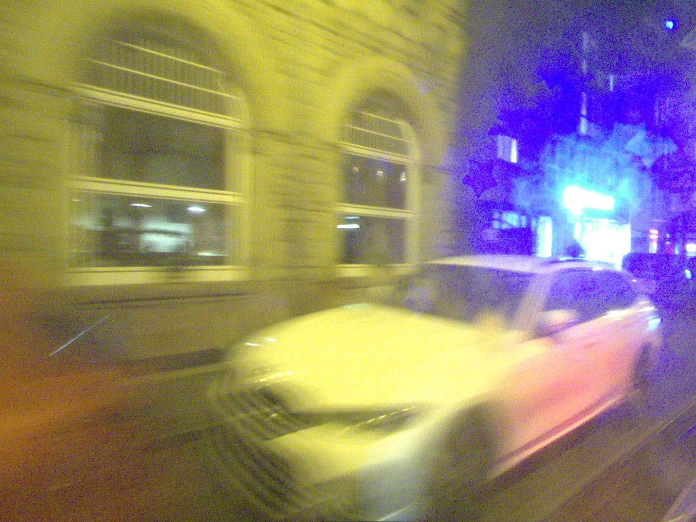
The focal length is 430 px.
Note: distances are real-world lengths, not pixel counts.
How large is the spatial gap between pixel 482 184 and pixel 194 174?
13.5m

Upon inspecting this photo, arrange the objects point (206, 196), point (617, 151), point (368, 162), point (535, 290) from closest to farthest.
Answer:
point (535, 290), point (206, 196), point (368, 162), point (617, 151)

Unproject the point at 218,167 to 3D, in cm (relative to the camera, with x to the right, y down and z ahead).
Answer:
(-176, -122, 596)

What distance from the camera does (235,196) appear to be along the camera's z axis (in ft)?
18.9

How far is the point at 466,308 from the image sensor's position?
178 inches

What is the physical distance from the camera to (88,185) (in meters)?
4.75

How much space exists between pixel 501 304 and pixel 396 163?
14.2ft

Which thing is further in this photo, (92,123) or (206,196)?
(206,196)

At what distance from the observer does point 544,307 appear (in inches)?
153

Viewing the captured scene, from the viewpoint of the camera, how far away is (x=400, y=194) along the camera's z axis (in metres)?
7.92

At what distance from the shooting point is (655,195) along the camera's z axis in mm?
27845

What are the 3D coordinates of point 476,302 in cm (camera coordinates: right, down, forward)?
(135, 42, 446)

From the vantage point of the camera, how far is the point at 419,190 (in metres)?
7.73

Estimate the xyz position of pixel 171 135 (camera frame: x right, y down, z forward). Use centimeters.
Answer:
(-205, -140, 512)

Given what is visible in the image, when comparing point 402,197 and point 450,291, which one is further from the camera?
point 402,197

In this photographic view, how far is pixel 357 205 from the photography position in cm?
701

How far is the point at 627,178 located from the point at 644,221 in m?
3.06

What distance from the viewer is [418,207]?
7785 mm

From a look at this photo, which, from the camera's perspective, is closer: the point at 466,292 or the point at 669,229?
the point at 466,292

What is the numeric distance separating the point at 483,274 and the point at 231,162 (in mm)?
3758

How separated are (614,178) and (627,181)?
2.84 ft

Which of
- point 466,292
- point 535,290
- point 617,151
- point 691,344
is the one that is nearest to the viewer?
point 535,290

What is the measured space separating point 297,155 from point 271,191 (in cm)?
58
